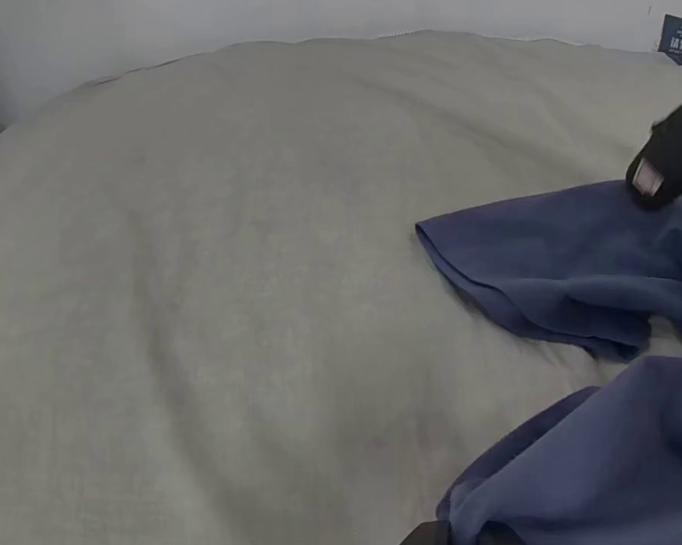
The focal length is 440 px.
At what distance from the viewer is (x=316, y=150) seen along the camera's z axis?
1.245 ft

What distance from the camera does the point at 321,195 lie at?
318 millimetres

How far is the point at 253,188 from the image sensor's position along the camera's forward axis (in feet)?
1.117

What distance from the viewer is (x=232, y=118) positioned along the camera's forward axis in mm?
486

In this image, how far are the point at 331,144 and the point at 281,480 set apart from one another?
11.66 inches

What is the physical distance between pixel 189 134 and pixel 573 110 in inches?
16.80

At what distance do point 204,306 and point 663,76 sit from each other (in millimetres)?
835

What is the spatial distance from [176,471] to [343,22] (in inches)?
38.18

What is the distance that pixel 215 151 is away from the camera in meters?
0.414

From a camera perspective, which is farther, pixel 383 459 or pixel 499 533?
pixel 383 459

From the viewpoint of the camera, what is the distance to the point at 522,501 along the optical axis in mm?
97

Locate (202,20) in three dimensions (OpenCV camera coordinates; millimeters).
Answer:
(-358, -588, 913)

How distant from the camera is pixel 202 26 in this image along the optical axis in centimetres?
92.2

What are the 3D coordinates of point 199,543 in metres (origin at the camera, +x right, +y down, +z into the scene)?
(-0.063, 0.102, 0.148)

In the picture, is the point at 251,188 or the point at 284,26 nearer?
the point at 251,188

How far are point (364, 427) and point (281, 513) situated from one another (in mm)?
50

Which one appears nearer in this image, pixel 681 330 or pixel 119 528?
pixel 119 528

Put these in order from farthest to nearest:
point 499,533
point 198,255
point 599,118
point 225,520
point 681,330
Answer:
point 599,118 → point 198,255 → point 681,330 → point 225,520 → point 499,533

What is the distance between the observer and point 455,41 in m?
0.742

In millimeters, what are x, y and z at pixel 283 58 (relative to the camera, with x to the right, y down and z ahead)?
(-117, -367, 712)

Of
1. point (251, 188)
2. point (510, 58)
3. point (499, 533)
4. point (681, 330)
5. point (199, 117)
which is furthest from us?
point (510, 58)

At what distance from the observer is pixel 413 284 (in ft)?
0.773

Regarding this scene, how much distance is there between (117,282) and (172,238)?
5.0 cm
